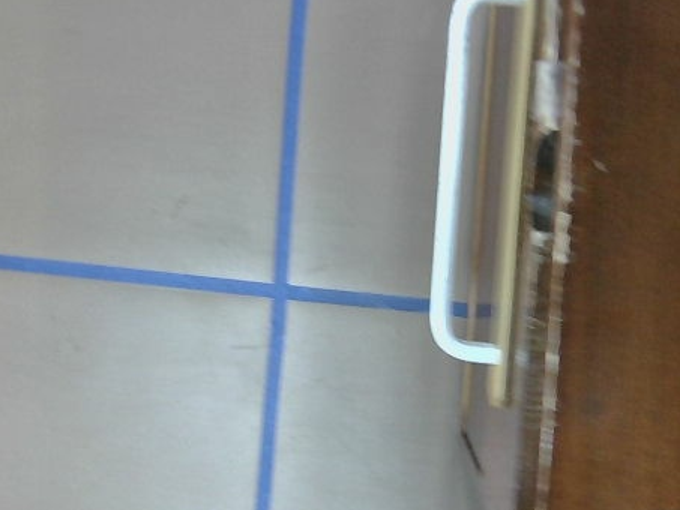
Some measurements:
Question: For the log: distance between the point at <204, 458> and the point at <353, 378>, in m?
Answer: 0.118 m

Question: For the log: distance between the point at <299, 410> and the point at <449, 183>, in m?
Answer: 0.219 m

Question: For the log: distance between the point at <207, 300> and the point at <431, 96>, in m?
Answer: 0.204 m

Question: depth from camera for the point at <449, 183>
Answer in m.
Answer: 0.338 m

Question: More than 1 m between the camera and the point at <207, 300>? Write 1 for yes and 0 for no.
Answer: 0

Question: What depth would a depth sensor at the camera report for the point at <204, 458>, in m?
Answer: 0.486 m

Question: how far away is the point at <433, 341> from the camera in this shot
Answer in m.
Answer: 0.475 m

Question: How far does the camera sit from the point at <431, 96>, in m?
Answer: 0.464 m

